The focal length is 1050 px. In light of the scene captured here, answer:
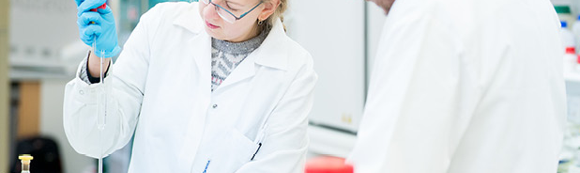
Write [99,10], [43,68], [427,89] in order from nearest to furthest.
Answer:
1. [427,89]
2. [99,10]
3. [43,68]

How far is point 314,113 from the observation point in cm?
446

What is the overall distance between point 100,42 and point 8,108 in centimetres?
467

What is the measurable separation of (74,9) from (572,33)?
162 inches

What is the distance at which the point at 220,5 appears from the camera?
6.97 ft

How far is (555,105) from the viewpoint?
1735mm

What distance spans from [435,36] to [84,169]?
5532 mm

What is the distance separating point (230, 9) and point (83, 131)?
1.34 ft

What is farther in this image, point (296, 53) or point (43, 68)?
point (43, 68)

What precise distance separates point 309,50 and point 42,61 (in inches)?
117

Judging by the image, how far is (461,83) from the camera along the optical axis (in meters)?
1.58

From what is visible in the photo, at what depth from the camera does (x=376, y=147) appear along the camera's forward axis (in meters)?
1.53

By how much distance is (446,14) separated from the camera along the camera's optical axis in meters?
1.57

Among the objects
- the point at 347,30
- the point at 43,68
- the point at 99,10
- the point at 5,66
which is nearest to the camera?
the point at 99,10

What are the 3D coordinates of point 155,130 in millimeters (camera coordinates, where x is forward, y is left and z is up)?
(2266, 292, -95)

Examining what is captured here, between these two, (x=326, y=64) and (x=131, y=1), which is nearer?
(x=326, y=64)

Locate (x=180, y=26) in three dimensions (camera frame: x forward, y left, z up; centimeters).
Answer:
(234, 24, 13)

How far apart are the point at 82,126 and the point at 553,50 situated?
3.23 feet

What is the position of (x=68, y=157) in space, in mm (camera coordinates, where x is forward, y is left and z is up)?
(6856, 1465, -471)

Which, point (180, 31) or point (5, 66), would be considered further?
point (5, 66)

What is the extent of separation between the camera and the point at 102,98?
2.16m

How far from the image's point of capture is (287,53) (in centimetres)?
224

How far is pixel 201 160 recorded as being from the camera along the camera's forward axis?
219 centimetres
